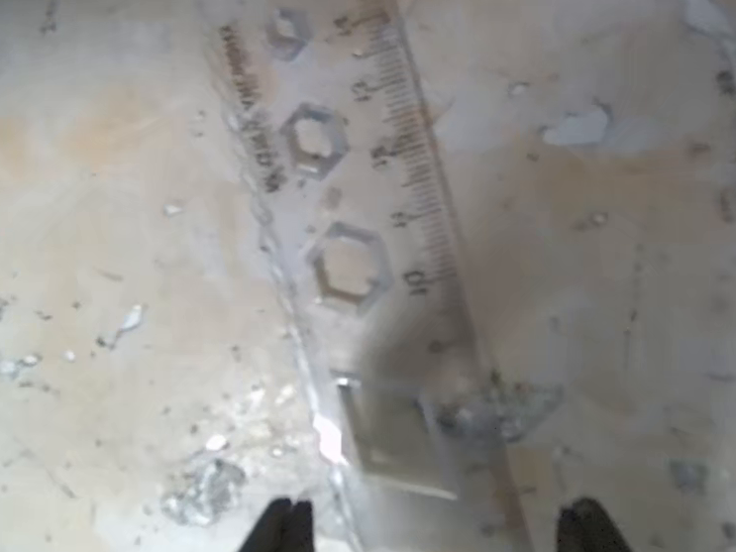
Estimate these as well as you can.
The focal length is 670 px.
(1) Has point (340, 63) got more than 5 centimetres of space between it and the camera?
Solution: yes
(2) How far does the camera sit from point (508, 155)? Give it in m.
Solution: 0.104 metres
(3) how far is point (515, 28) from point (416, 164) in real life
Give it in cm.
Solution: 2.6 centimetres
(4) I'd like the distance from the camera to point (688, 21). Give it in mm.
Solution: 93 millimetres
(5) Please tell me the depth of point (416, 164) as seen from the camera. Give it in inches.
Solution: 4.2 inches
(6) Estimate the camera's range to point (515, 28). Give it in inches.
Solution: 3.9 inches
